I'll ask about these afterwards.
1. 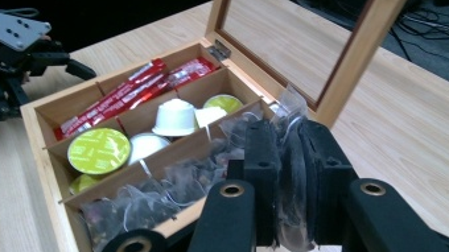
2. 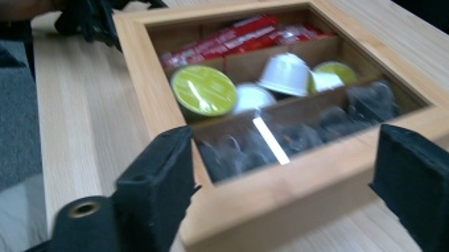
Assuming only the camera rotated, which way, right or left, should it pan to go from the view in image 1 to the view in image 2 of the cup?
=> left
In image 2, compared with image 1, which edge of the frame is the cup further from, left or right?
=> left
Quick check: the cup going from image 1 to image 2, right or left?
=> right
